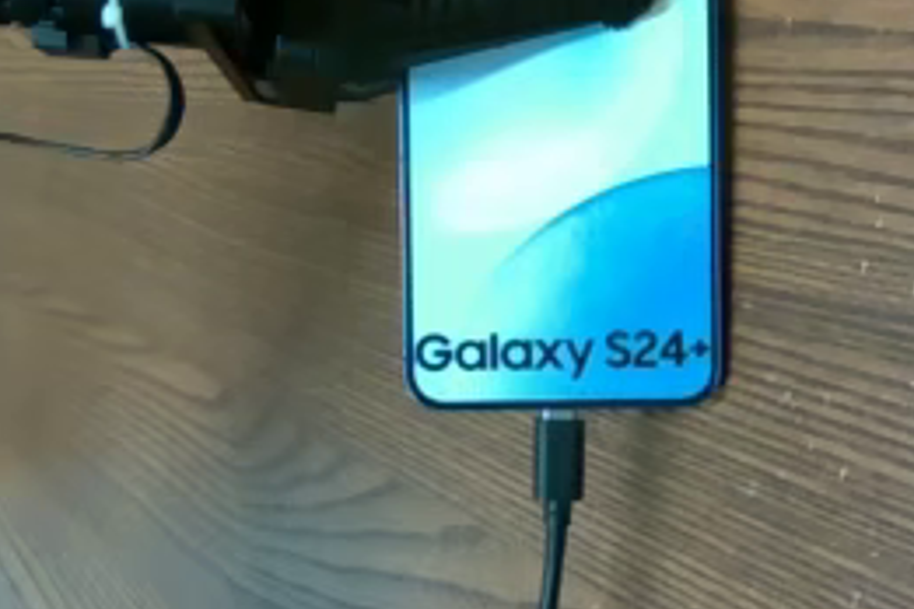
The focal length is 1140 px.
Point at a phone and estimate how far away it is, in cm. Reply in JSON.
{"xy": [562, 127], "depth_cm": 27.4}
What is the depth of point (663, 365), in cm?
27.2
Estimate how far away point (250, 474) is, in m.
0.48
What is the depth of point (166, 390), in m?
0.56
